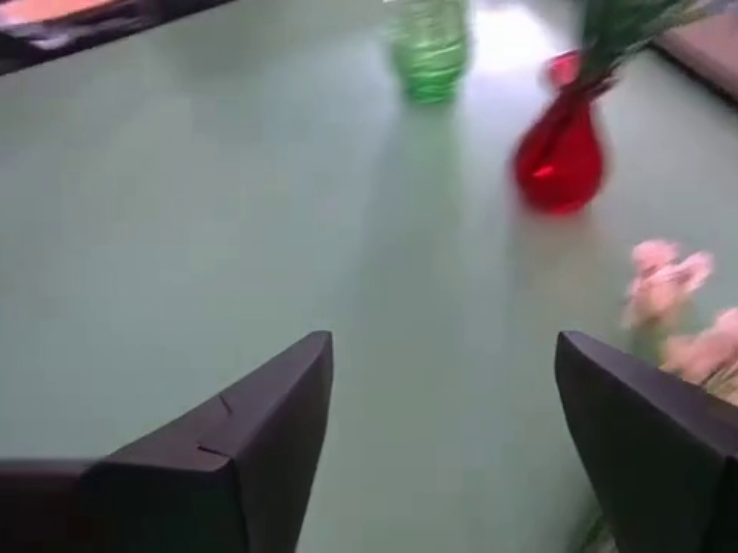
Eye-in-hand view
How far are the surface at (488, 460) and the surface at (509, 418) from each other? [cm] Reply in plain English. The straight-line distance between the surface at (488, 460) and the surface at (509, 418) is 2.6 centimeters.
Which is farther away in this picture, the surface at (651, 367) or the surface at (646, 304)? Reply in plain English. Of the surface at (651, 367) and the surface at (646, 304), the more distant from the viewpoint is the surface at (646, 304).
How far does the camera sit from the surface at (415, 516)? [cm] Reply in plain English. The depth of the surface at (415, 516) is 25.8 centimeters.
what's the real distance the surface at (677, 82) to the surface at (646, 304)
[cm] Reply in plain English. The segment joining the surface at (677, 82) and the surface at (646, 304) has a length of 24.6 centimeters.
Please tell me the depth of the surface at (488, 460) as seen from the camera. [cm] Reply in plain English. As far as I can tell, the surface at (488, 460) is 26.8 centimeters from the camera.
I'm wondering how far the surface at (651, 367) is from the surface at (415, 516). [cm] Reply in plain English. Measured in 3D, the distance from the surface at (415, 516) to the surface at (651, 367) is 20.8 centimeters.
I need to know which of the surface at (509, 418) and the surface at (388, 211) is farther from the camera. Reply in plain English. When the surface at (509, 418) and the surface at (388, 211) are compared by camera distance, the farther is the surface at (388, 211).
